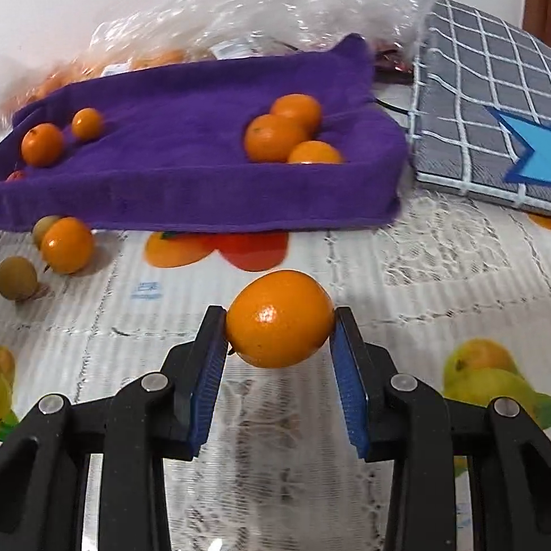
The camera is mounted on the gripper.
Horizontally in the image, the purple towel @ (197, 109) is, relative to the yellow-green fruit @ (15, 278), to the right.
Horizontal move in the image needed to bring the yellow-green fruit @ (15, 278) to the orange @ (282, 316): right.
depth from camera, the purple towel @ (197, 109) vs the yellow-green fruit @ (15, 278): farther
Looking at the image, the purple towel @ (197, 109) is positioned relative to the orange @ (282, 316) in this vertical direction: up.
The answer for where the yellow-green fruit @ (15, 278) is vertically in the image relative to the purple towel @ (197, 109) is down.
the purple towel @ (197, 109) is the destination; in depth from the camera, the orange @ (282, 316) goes farther
